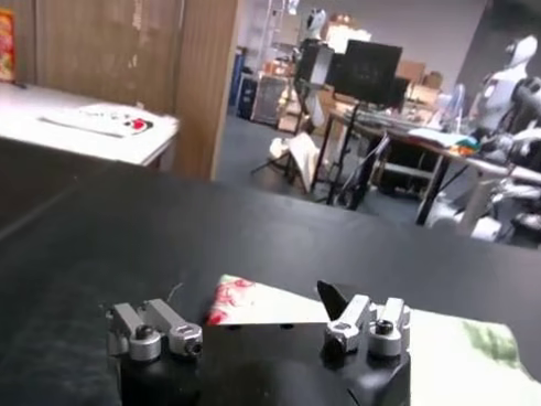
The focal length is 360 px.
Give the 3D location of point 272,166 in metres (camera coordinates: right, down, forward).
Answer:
(0.013, -0.399, 3.953)

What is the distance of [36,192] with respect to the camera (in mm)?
448

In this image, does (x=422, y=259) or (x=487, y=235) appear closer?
(x=422, y=259)

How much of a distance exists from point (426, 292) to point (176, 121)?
2.716 feet

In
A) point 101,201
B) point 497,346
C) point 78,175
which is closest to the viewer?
point 497,346

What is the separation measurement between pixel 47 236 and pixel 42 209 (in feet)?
0.230

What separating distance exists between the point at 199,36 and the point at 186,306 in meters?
1.071

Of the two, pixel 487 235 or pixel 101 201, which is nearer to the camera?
pixel 101 201

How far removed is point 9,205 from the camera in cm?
39.9

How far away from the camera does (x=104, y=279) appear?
12.73 inches

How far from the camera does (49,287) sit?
0.294m

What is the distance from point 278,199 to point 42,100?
29.71 inches

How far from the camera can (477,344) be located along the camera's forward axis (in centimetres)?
32.2

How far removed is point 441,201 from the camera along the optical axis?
3.089m

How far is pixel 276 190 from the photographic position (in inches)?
128.50

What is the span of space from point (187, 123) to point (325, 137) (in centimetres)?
226.6

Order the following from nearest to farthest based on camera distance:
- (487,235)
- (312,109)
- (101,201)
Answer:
(101,201)
(487,235)
(312,109)

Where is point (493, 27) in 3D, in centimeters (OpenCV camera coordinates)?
(385.0, -305.3, 662.9)

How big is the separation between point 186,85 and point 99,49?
1.117ft

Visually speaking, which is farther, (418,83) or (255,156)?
(418,83)

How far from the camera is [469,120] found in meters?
2.901

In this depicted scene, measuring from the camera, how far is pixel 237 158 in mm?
3969

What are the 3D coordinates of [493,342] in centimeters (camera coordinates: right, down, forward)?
(19.0, 12.0, 32.6)
